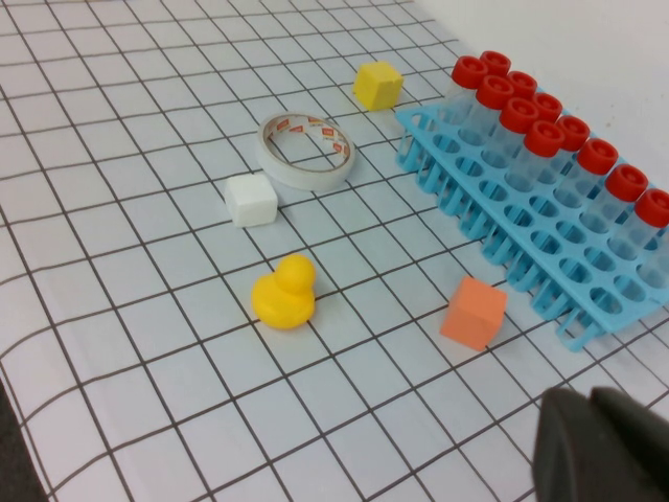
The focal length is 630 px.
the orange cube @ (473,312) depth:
462 mm
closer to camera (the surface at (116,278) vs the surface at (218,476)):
the surface at (218,476)
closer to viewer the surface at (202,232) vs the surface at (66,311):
the surface at (66,311)
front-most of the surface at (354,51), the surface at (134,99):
the surface at (134,99)
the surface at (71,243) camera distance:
470 mm
